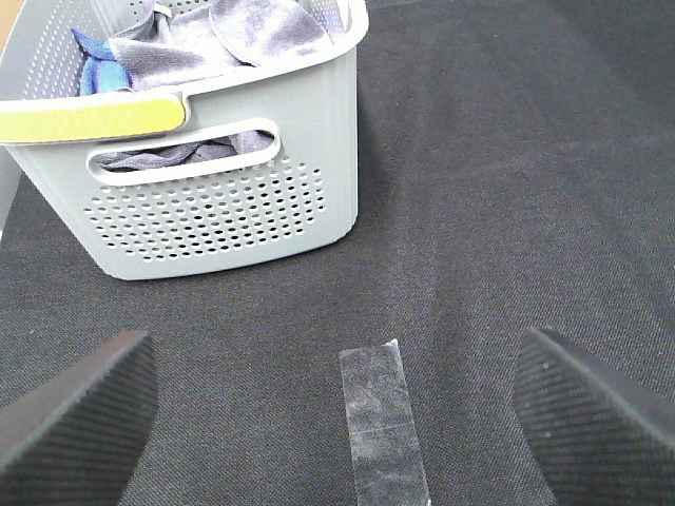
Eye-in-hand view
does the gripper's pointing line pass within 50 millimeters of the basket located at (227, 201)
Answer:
No
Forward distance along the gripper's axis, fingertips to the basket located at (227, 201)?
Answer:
About 26.5 centimeters
